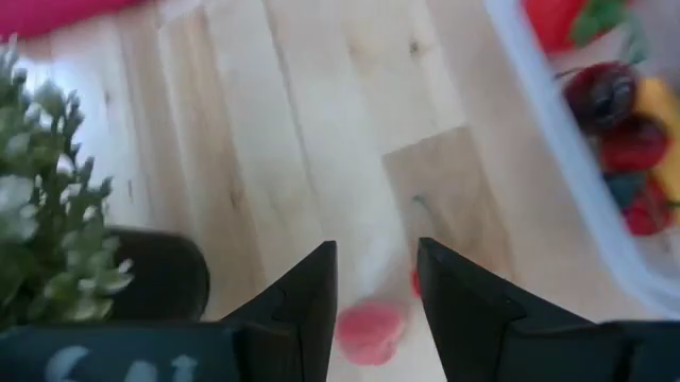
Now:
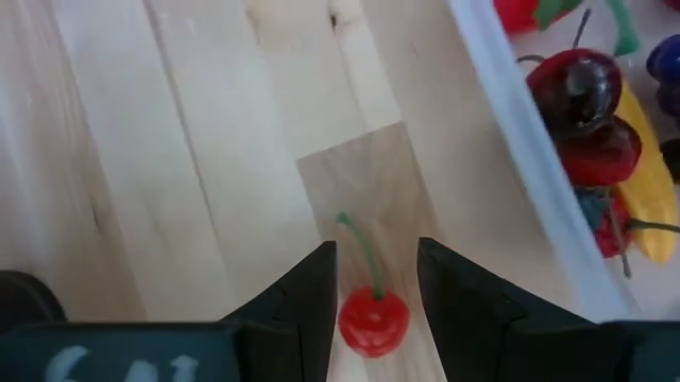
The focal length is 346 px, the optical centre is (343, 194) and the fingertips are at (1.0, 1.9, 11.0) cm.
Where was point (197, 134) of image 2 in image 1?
[307, 137]
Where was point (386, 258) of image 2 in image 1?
[452, 234]
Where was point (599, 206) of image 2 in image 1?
[631, 188]
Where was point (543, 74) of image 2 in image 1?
[576, 85]
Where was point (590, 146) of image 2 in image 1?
[619, 137]
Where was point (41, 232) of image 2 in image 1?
[196, 209]
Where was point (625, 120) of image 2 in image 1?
[651, 113]
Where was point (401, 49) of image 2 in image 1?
[468, 69]
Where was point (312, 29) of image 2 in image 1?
[397, 55]
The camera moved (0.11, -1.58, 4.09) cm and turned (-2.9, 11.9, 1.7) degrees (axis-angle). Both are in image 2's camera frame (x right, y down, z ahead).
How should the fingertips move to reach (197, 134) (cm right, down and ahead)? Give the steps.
In image 1: (307, 137)
Lens distortion: small
With the camera's turn undone = (307, 137) rotated by (2.9, -11.9, -1.7) degrees = (229, 118)
Parallax in x = 229 − 197 = 32 px
Pixels from centre = 229 − 343 = -114 px
Depth = (focal length × move right − pixels from centre × move ahead) ÷ parallax = (346 × 0.11 − (-114) × 4.09) ÷ 32 = (38.06 − (-466.26)) ÷ 32 = 504.32 ÷ 32 = 15.8 cm
Right of the camera = (x − centre x) × depth ÷ focal length = (197 − 343) × 15.8 ÷ 346 = -6.7 cm
Down from the camera = (y − centre y) × depth ÷ focal length = (134 − 194) × 15.8 ÷ 346 = -2.7 cm
From the fingertips = (right, down, depth) − fingertips = (-6.7, -2.7, 15.8) − (1.0, 1.9, 11.0) = (-7.7, -4.6, 4.8) cm
If I closed now, would that point be between the fingertips? no
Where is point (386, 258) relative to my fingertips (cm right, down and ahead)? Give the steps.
In image 1: (452, 234)
Lens distortion: small
With the camera's turn undone = (452, 234) rotated by (2.9, -11.9, -1.7) degrees = (377, 213)
Parallax in y = 213 − 258 = -45 px
Pixels from centre = 213 − 194 = 19 px
Depth = (focal length × move down − pixels from centre × move ahead) ÷ parallax = (346 × (-1.58) − 19 × 4.09) ÷ (-45) = (-546.68 − 77.71) ÷ (-45) = -624.39 ÷ (-45) = 13.9 cm
Right of the camera = (x − centre x) × depth ÷ focal length = (386 − 343) × 13.9 ÷ 346 = 1.7 cm
Down from the camera = (y − centre y) × depth ÷ focal length = (258 − 194) × 13.9 ÷ 346 = 2.6 cm
From the fingertips = (right, down, depth) − fingertips = (1.7, 2.6, 13.9) − (1.0, 1.9, 11.0) = (0.7, 0.7, 2.9) cm
If I closed now, would that point be between the fingertips? no
